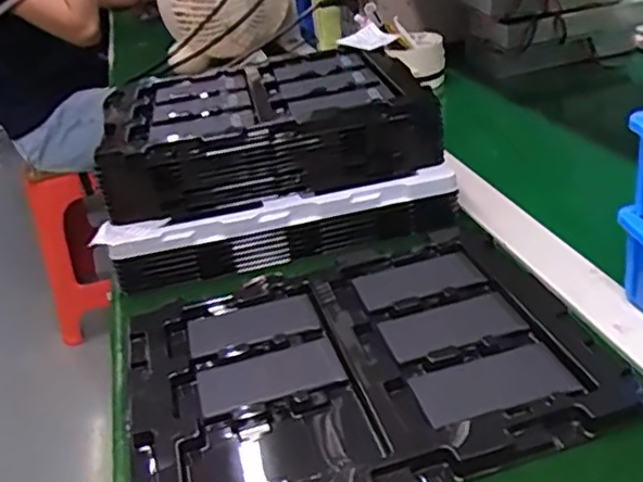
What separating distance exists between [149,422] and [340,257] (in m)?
0.20

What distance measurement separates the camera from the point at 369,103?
565mm

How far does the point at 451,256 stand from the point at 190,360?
0.698ft

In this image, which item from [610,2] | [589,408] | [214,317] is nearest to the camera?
[589,408]

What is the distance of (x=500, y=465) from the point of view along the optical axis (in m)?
0.34

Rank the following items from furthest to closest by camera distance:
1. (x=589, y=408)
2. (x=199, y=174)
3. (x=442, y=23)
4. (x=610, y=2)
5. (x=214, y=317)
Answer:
(x=442, y=23) → (x=610, y=2) → (x=199, y=174) → (x=214, y=317) → (x=589, y=408)

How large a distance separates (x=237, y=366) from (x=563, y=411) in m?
0.20

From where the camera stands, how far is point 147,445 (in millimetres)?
381

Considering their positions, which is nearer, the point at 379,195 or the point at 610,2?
the point at 379,195

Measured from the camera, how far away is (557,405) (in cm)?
36.3

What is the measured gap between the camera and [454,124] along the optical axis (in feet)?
2.96

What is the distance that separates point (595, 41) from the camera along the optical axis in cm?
87.8

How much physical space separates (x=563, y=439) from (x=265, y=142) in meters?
0.31

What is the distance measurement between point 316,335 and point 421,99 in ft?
0.75

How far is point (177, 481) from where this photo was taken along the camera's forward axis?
1.143 feet

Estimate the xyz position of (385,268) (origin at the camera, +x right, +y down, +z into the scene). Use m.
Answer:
(0.049, 0.021, 0.515)

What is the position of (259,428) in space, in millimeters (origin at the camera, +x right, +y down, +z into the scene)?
(-36, 109, 390)

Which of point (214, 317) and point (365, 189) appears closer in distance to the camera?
point (214, 317)

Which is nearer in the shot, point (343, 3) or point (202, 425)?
point (202, 425)

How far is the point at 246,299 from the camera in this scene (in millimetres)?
494

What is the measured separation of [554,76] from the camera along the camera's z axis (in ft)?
2.94

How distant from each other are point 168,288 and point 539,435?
0.30 meters

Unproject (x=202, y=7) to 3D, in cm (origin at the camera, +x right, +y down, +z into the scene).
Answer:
(-17.0, -33.4, 95.8)
